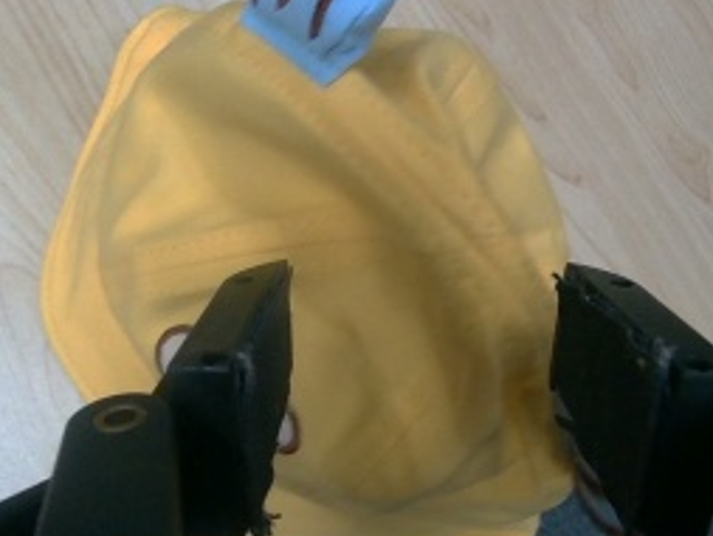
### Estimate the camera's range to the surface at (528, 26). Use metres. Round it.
about 0.29 m

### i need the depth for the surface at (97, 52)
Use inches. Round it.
about 9 in

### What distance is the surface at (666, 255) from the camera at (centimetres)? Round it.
about 30 cm

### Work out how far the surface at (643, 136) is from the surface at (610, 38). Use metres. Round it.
about 0.05 m

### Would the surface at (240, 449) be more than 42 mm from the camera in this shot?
yes

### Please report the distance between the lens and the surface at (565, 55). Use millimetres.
about 294 mm

